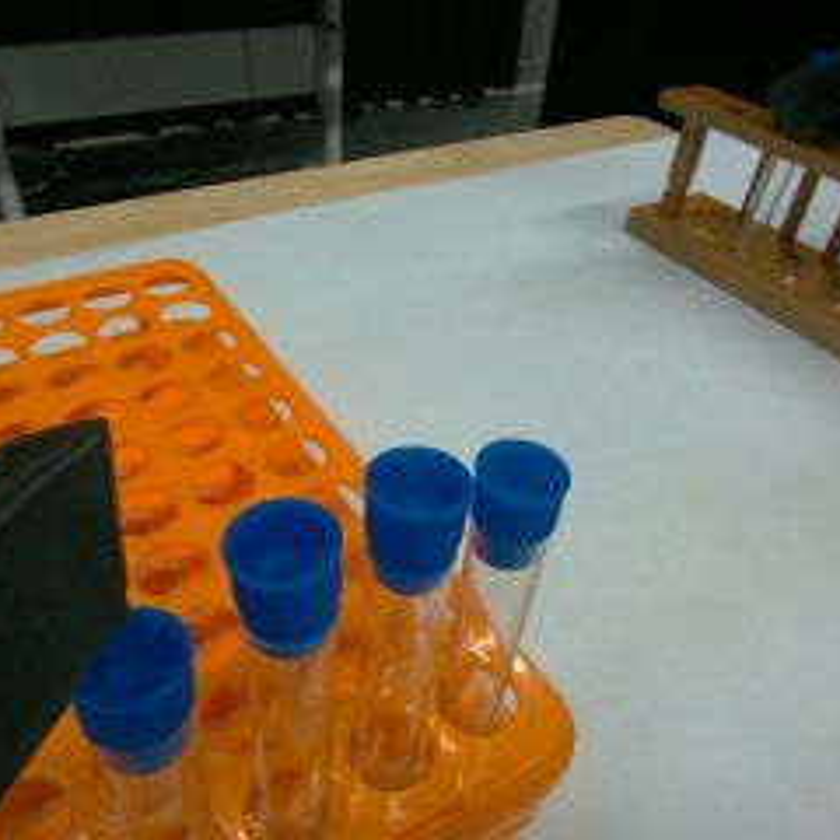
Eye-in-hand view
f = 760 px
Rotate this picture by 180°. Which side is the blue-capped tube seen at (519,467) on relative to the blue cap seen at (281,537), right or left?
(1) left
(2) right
(1) left
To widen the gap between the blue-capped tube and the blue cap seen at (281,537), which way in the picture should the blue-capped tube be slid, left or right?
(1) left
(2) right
(2) right
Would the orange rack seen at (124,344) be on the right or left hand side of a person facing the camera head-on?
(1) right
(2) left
(1) right
